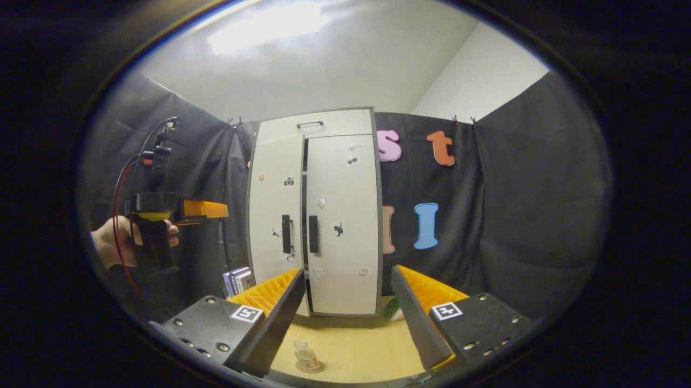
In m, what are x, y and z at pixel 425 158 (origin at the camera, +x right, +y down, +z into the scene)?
(0.494, -0.285, 0.975)

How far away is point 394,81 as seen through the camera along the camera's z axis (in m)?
1.746

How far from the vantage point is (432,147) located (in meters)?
0.986

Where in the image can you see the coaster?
(310, 368)

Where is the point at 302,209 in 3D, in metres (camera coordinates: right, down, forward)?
(-0.156, 0.047, 0.603)

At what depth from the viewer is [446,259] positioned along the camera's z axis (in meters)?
0.882

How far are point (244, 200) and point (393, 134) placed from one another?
1028mm

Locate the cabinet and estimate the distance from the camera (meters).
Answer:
(314, 215), 0.583 meters

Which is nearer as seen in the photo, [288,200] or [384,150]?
[288,200]

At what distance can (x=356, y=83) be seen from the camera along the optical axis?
1.802 m

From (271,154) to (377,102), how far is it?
2.289m

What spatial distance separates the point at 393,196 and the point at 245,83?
2.319m

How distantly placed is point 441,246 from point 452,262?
164 millimetres

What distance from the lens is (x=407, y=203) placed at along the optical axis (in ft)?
3.087

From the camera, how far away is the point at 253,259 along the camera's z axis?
0.586m

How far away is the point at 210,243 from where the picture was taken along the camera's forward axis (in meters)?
0.776

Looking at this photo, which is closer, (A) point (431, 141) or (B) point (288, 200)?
(B) point (288, 200)

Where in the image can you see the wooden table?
(356, 350)

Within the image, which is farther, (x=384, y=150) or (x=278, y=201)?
(x=384, y=150)

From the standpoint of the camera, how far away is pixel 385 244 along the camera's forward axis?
0.922 metres
